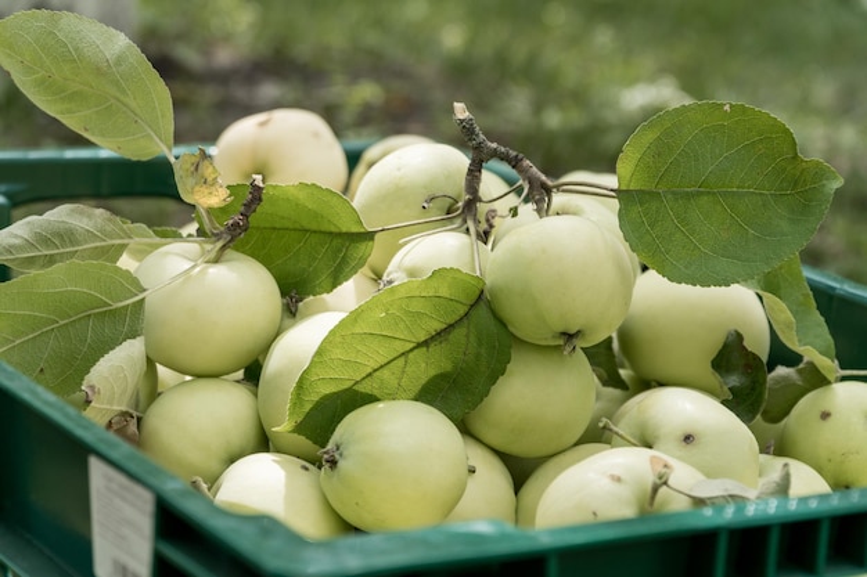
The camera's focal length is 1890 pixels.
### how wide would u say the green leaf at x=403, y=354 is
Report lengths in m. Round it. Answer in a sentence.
The green leaf at x=403, y=354 is roughly 0.06 m across.

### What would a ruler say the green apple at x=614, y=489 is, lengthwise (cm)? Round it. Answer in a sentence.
Based on the photo, the length of the green apple at x=614, y=489 is estimated at 6 cm.

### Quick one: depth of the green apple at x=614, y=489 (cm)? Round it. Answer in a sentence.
The z-distance from the camera to the green apple at x=614, y=489 is 68 cm.

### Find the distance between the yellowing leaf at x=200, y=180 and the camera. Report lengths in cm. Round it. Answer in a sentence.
The camera is separated from the yellowing leaf at x=200, y=180 by 80 cm.

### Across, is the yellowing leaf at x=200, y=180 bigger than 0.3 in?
Yes

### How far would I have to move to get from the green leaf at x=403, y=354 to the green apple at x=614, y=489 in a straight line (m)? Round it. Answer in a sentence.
The 3D distance between the green leaf at x=403, y=354 and the green apple at x=614, y=489 comes to 0.12 m.

